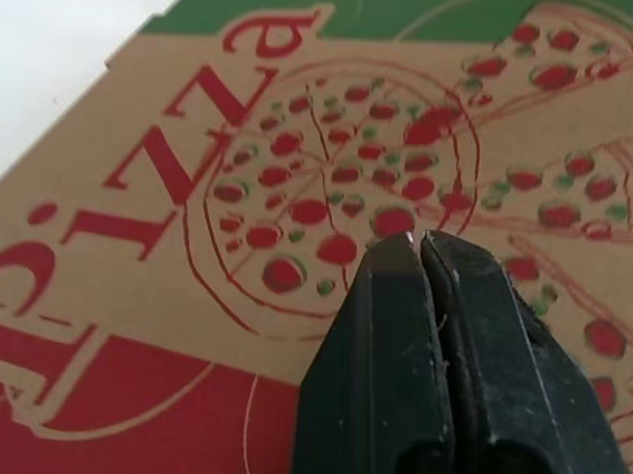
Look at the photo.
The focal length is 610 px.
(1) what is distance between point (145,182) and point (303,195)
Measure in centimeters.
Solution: 4.8 centimeters
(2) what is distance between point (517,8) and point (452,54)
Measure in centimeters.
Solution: 2.8 centimeters
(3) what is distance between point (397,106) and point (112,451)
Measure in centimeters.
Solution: 10.6 centimeters
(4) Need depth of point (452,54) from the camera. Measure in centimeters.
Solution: 17.1 centimeters
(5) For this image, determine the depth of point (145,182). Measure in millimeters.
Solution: 169 millimeters
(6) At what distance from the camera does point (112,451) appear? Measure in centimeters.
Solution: 11.4 centimeters
